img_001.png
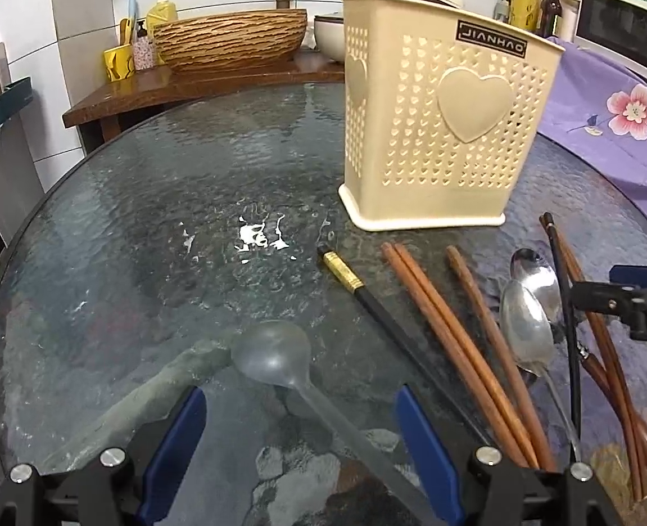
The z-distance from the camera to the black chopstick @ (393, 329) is 179 mm.
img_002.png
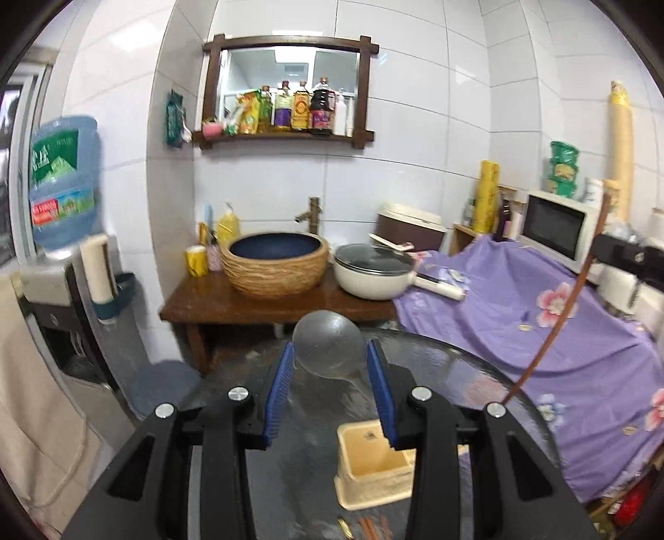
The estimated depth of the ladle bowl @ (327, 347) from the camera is 124 mm.
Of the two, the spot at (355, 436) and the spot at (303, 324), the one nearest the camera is the spot at (303, 324).
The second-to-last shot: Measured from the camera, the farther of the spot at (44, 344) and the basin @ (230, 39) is the basin @ (230, 39).
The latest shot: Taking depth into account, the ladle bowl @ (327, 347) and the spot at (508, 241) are 1114 mm apart.
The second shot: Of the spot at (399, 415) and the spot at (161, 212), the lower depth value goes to the spot at (399, 415).
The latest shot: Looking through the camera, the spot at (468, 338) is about 731 mm away.
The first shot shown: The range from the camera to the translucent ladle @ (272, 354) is 164 mm.
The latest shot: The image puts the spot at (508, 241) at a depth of 902 mm.
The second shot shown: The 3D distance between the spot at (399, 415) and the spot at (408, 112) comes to 1270 mm.
